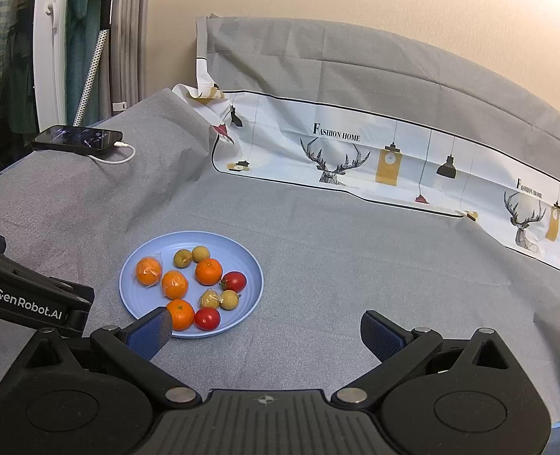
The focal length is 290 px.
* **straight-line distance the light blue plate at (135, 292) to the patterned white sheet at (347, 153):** 61.8 cm
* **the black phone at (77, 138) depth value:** 37.0 cm
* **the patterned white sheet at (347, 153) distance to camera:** 75.1 cm
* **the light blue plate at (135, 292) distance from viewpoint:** 35.1 cm
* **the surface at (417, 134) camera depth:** 68.1 cm
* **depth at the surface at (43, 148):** 34.1 cm
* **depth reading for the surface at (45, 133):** 36.1 cm
